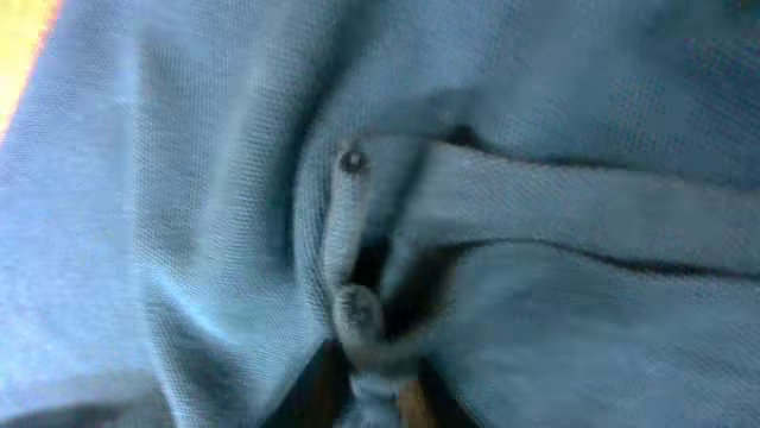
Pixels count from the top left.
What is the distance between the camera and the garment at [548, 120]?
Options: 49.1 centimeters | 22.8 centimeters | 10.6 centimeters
10.6 centimeters
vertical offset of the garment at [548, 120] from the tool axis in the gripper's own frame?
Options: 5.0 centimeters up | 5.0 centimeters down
5.0 centimeters up
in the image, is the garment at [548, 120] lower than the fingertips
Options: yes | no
no
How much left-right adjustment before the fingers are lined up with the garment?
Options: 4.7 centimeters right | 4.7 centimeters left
4.7 centimeters right
